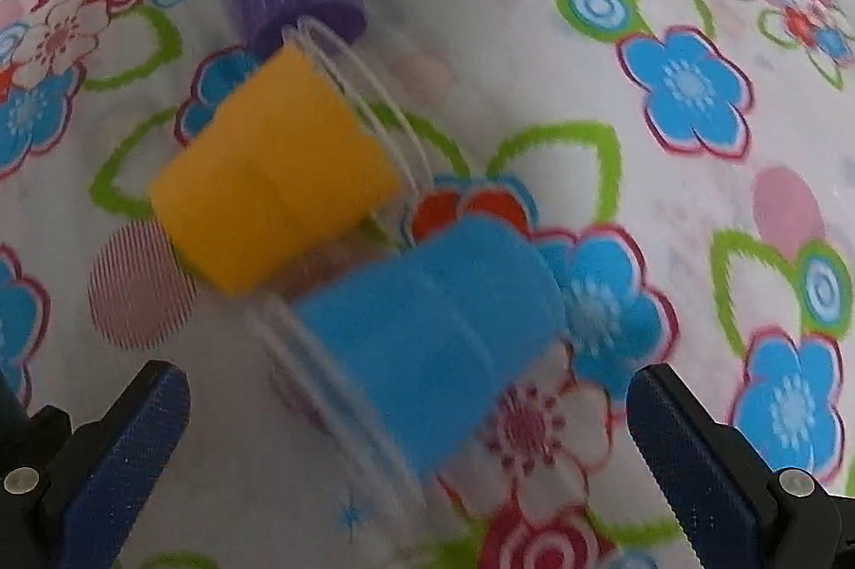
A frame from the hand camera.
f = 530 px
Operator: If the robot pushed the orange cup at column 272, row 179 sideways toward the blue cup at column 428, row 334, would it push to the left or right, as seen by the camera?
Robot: Right
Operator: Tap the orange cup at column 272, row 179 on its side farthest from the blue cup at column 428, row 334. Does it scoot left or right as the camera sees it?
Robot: Right
